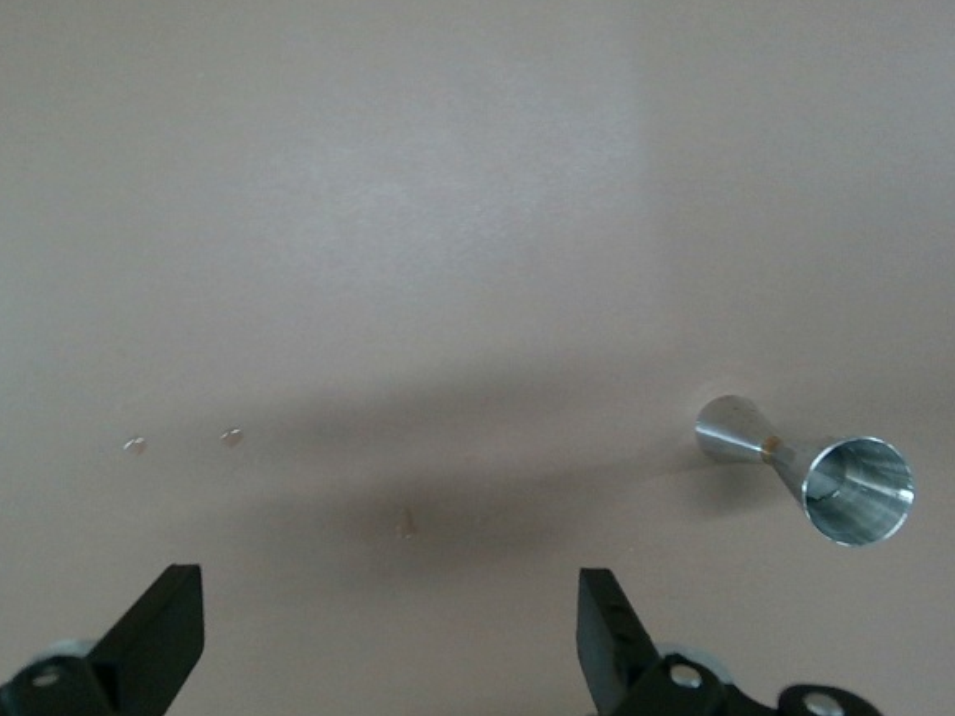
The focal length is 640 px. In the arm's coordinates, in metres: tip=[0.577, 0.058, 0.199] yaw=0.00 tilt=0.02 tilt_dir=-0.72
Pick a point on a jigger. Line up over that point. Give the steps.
Jigger: at (850, 486)
Going straight down, the gripper lands at: (410, 408)
Error right in the picture ≈ 0.210 m
Error up in the picture ≈ -0.025 m
Picture right, in the arm's axes = (cos(yaw), sin(yaw)) = (cos(0.00), sin(0.00)) = (1.000, 0.000)
Picture up, in the arm's axes = (-sin(yaw), cos(yaw)) = (0.000, 1.000)
Move = error right × picture right + error up × picture up = 0.210 × (1.000, 0.000) + (-0.025) × (0.000, 1.000) = (0.210, -0.025) m
New position = tip + move = (0.577, 0.058) + (0.210, -0.025) = (0.787, 0.033) m
Length of the move = √(0.210² + (-0.025)²) = 0.211 m
Lined up already (within 0.02 m)? 0.211 ≥ 0.02, so no
